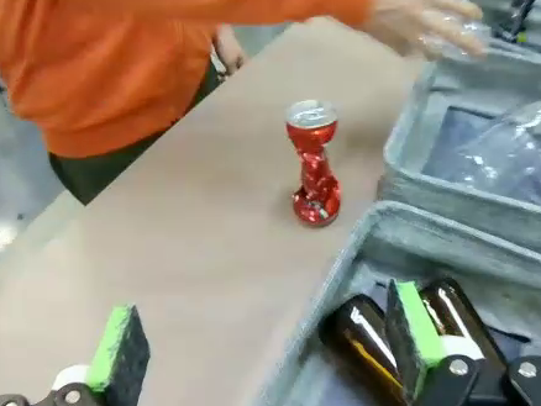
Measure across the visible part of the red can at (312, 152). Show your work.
True size ≈ 13.2 cm
Edges: (310, 100), (316, 226)
Apparent size = √((316 - 310)² + (226 - 100)²) = 126 px
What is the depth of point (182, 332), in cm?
40.2
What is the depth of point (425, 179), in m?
0.385
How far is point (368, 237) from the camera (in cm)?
40.1
